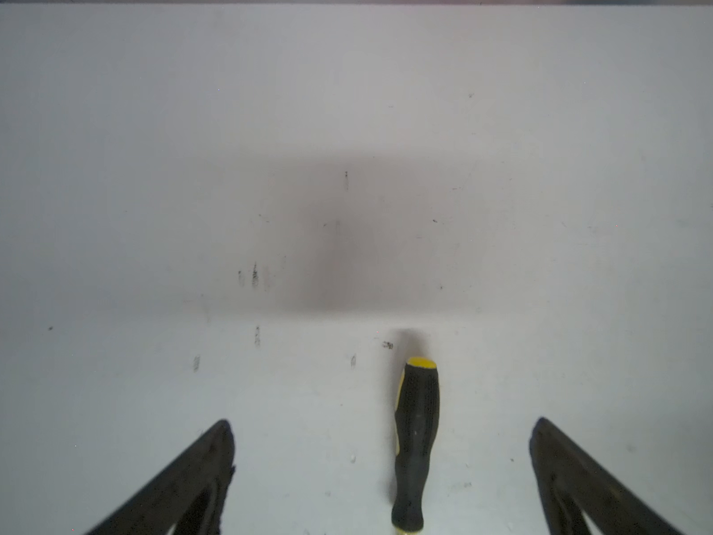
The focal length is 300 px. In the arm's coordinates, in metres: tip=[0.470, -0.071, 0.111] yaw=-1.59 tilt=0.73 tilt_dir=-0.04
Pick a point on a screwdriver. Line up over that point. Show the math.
Screwdriver: at (416, 409)
Where the gripper would land: (375, 391)
Offset right in the picture ≈ 0.023 m
Offset up in the picture ≈ -0.007 m
Picture right, in the arm's axes = (cos(yaw), sin(yaw)) = (cos(-1.59), sin(-1.59)) = (-0.019, -1.000)
Picture up, in the arm's axes = (-sin(yaw), cos(yaw)) = (1.000, -0.019)
Move = offset right × picture right + offset up × picture up = 0.023 × (-0.019, -1.000) + (-0.007) × (1.000, -0.019) = (-0.007, -0.023) m
New position = tip + move = (0.470, -0.071) + (-0.007, -0.023) = (0.463, -0.094) m
Distance to move = √((-0.007)² + (-0.023)²) = 0.024 m
Lined up already (within 0.02 m)? 0.024 ≥ 0.02, so no
